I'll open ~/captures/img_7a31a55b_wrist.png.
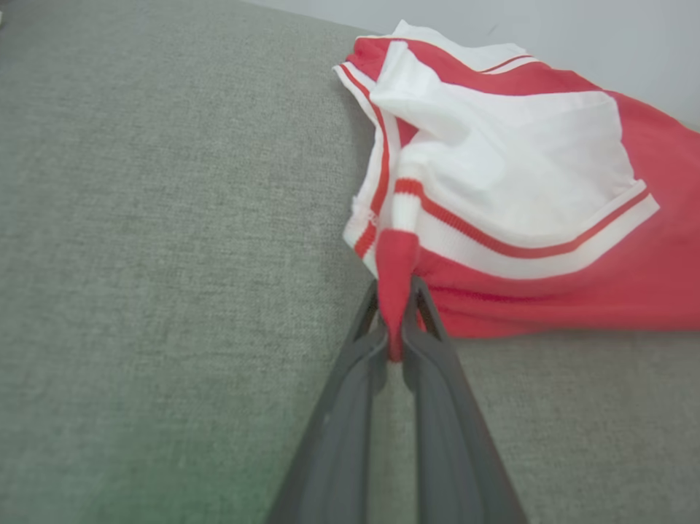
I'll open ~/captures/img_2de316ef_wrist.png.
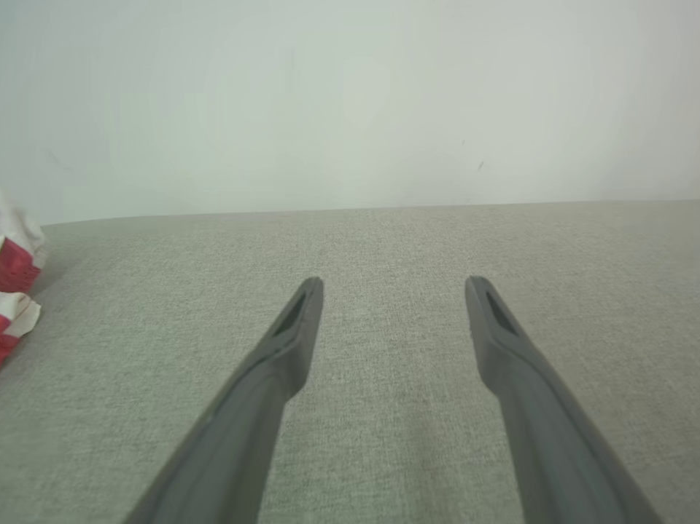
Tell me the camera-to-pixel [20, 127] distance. 49.2 centimetres
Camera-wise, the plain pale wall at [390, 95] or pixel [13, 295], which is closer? pixel [13, 295]
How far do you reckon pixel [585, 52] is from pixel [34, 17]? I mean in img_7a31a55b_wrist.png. 63.7 centimetres
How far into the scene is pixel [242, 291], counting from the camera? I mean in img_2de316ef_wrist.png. 24.3 centimetres
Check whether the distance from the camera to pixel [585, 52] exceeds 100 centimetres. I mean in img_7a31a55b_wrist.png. no
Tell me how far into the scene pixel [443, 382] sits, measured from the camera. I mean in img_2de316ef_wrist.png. 17.0 centimetres
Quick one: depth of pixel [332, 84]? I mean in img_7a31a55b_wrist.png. 21.6 centimetres
